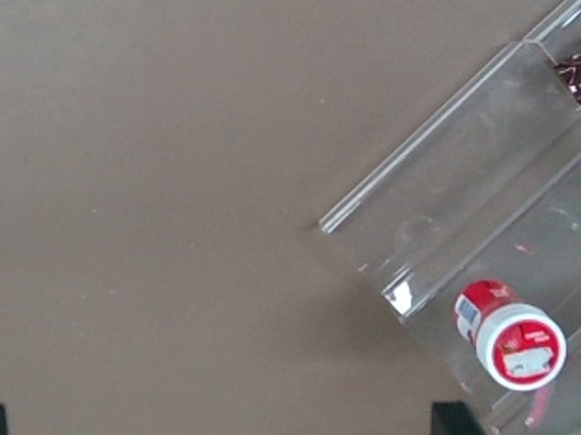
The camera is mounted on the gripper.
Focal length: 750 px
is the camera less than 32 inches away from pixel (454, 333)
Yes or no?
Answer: Yes
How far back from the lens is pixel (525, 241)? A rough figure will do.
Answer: 25 inches
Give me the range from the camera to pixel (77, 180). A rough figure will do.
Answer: 24 inches
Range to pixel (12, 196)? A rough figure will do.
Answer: 24 inches
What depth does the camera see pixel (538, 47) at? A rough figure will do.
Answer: 23 inches
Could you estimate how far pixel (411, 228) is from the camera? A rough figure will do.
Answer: 25 inches
